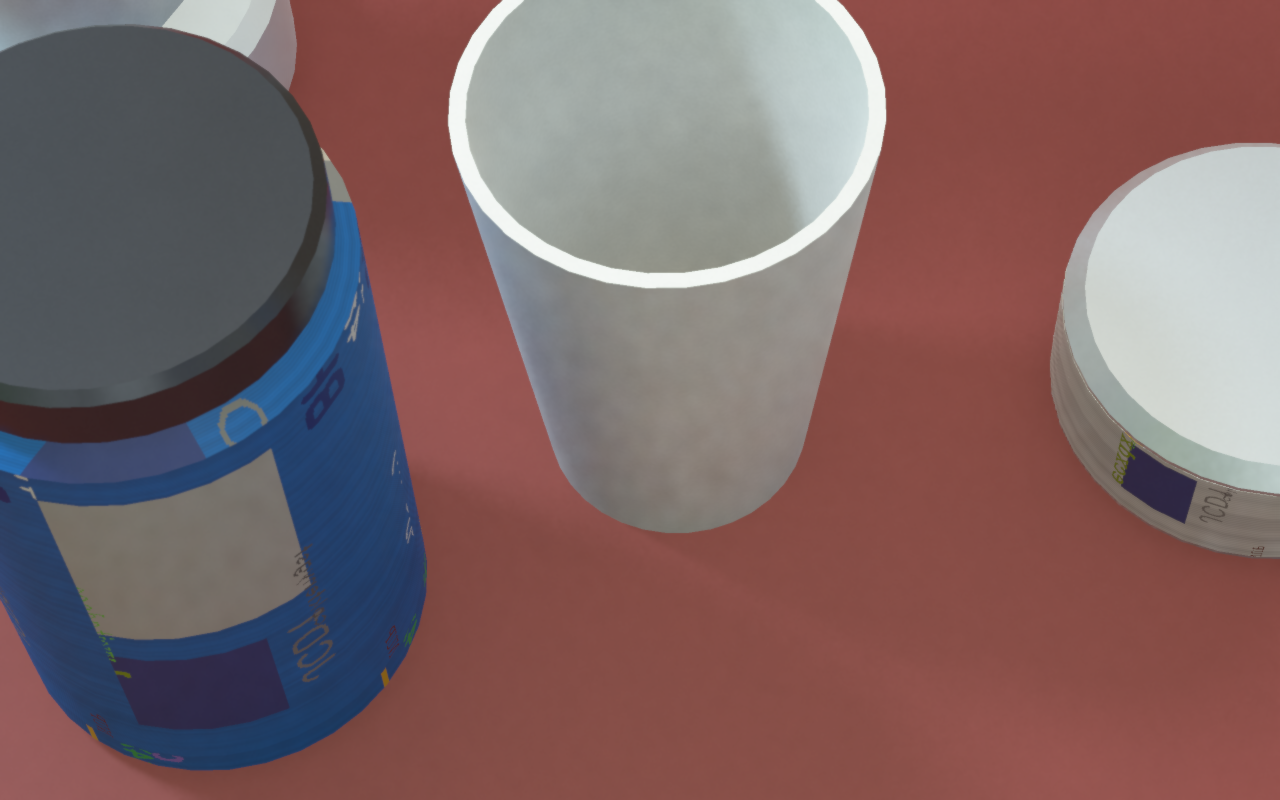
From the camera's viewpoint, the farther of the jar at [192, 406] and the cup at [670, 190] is the cup.
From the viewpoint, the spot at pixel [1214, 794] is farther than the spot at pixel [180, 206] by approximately 92mm.
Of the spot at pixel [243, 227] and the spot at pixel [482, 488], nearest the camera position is the spot at pixel [243, 227].
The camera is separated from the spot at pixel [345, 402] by 456mm.
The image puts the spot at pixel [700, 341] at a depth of 480mm.
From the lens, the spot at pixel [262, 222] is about 431mm away.
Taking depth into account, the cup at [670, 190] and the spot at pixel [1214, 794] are 162mm apart.
